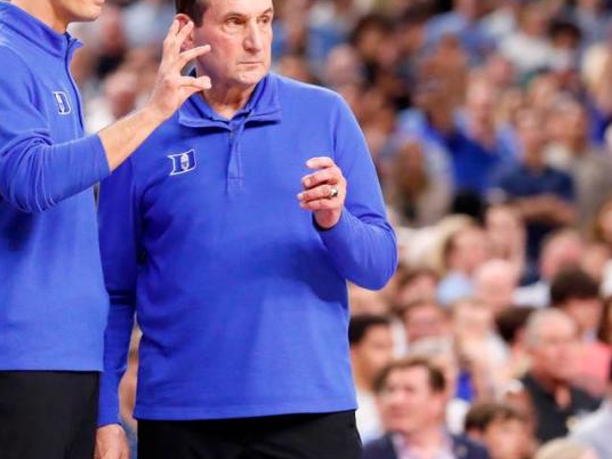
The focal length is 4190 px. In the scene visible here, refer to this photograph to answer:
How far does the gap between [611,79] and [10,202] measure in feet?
70.8

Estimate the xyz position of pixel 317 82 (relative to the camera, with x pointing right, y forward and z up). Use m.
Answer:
(0.08, 27.91, 0.98)

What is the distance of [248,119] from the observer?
8350 millimetres

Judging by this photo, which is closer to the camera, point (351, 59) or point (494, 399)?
point (494, 399)

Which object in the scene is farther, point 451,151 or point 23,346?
point 451,151

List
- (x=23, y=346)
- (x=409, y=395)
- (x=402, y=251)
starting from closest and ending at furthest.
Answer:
(x=23, y=346), (x=409, y=395), (x=402, y=251)

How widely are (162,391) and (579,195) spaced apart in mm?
17640

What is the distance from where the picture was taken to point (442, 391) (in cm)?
1496

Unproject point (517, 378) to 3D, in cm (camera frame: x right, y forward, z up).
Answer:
(90, 1789, -63)

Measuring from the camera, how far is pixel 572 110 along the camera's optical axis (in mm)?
26306

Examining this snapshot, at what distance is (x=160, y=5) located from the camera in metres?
30.7

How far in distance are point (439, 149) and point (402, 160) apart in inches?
53.0

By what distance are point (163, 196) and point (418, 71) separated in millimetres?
21005

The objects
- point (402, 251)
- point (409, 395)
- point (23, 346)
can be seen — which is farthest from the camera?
point (402, 251)

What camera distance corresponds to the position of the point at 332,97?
8.56 m

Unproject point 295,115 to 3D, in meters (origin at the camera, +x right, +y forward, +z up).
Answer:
(-0.02, 8.43, 0.23)

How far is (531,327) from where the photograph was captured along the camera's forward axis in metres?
17.8

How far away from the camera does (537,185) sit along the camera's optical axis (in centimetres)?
2563

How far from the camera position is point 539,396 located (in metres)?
17.6

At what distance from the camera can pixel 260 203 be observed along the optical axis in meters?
8.24

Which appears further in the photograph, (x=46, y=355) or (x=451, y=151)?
(x=451, y=151)

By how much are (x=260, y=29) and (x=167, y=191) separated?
37 centimetres

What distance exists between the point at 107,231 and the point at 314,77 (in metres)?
19.7
